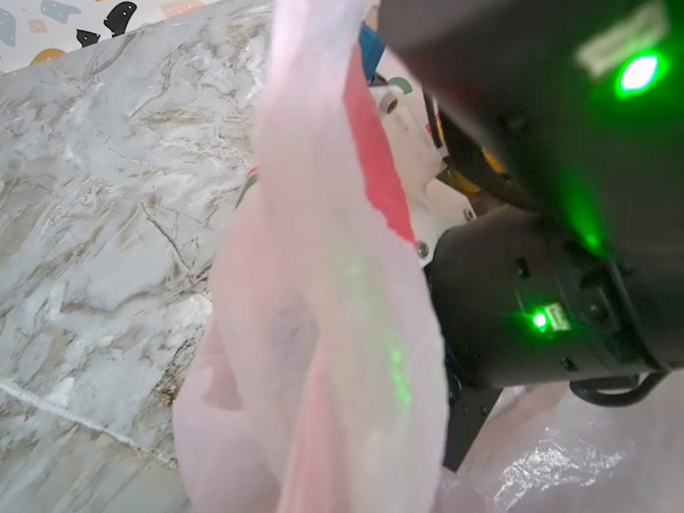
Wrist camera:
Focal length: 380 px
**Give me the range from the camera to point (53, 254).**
13.0 in

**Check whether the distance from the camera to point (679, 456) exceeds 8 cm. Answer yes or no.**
yes

